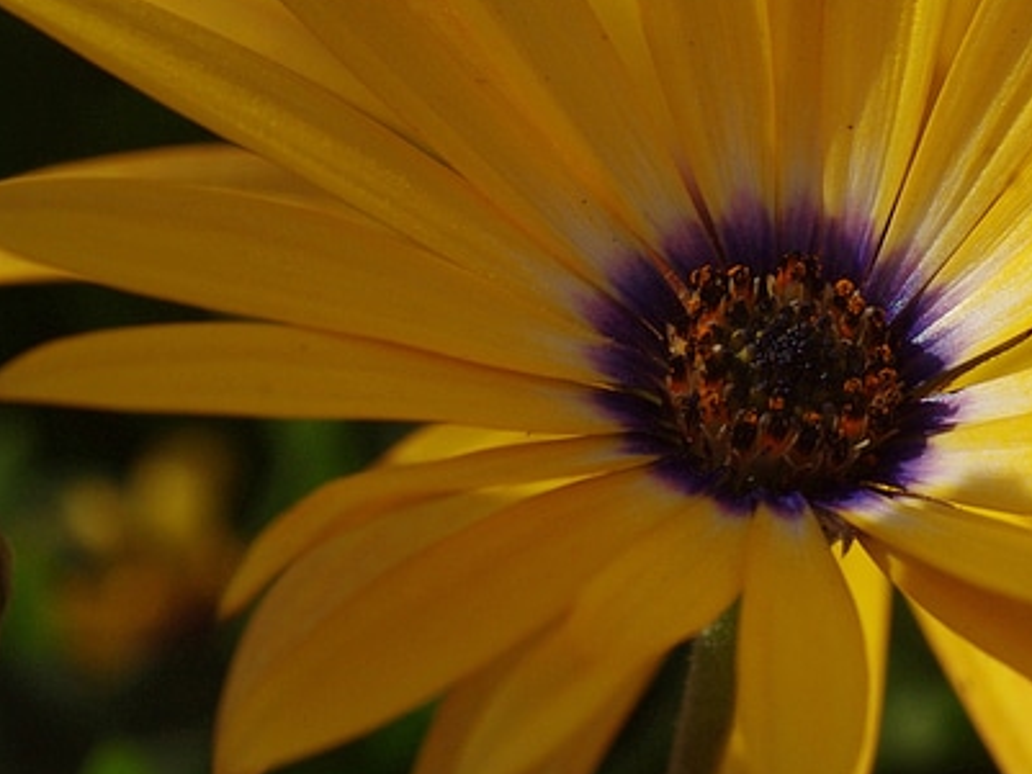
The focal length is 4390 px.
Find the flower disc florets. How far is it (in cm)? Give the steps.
Pixel: (775, 384)
Endpoints: (618, 356), (935, 417)
Span in pixels = √((935 − 618)² + (417 − 356)²) = 323 px
Actual span ≈ 1.4 cm
Depth = focal length × actual span ÷ span in pixels = 4390 × 1.4 ÷ 323 = 19.0 cm
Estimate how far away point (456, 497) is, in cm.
16.0
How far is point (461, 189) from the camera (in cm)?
17.5
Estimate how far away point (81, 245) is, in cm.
15.5
